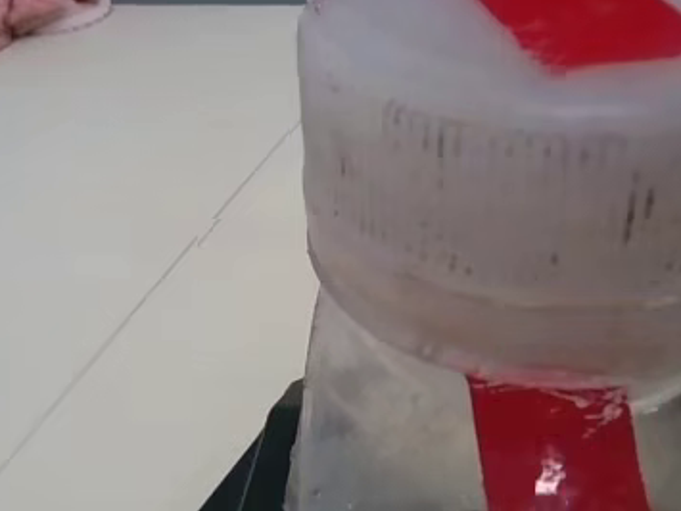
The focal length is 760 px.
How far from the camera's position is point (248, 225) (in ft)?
1.227

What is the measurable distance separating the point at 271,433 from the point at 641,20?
1.94 inches

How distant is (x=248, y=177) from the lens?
41.4 centimetres

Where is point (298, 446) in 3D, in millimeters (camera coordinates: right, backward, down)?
(-4, -69, 17)

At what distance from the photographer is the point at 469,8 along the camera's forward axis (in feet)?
0.202

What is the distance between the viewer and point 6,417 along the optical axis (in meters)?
0.287

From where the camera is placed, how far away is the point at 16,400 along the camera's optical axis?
29.4cm

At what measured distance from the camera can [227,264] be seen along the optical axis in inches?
13.70

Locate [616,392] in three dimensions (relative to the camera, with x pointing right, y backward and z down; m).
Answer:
(0.022, -0.057, 0.011)

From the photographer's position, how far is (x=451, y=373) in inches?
2.32

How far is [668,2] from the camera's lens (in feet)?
0.197

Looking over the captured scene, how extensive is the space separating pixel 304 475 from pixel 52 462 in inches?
8.87

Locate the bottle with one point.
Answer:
(568, 371)
